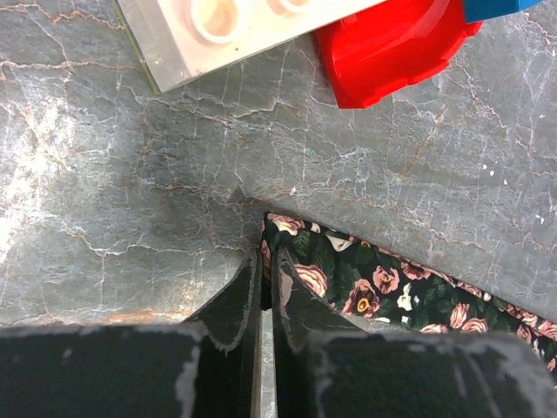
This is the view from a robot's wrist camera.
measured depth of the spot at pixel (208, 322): 7.8 centimetres
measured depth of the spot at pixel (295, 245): 16.1 centimetres
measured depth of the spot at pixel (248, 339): 6.6 centimetres
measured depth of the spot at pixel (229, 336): 6.9 centimetres
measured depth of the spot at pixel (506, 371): 3.2 centimetres
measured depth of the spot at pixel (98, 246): 14.2 centimetres
